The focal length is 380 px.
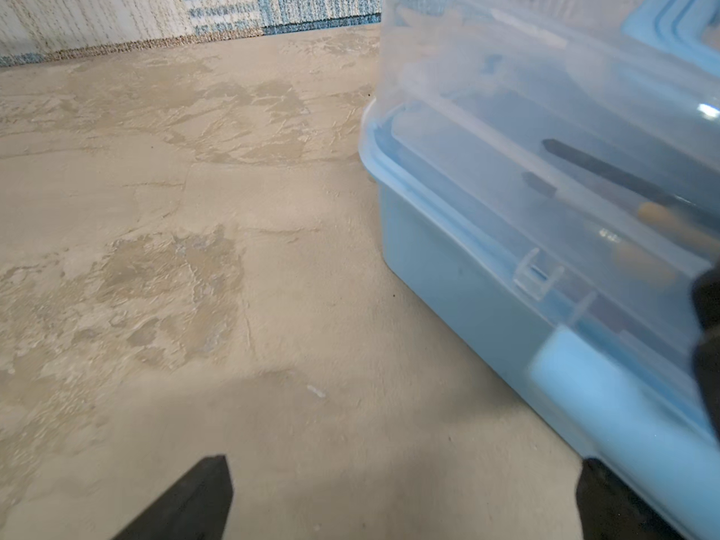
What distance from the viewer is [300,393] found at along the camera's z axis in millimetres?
173

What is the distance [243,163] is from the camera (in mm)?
263

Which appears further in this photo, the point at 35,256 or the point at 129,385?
the point at 35,256

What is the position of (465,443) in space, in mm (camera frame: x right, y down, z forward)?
(45, 67, 154)

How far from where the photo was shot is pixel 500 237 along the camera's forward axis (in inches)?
4.60

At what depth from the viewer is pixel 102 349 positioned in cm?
19.4

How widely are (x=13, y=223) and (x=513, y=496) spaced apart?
0.30 metres

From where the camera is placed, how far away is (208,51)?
0.35 metres

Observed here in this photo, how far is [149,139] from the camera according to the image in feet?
0.93

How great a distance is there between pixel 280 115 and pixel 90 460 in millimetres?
225

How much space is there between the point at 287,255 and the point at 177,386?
0.08 meters

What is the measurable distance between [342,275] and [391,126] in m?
0.08

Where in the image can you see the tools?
(612, 177)

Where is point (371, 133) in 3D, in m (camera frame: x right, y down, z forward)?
(0.005, -0.050, 0.149)

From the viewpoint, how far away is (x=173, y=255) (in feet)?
0.73

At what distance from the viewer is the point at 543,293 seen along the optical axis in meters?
0.10

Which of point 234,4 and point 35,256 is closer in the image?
point 35,256

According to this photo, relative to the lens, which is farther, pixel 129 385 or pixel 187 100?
pixel 187 100
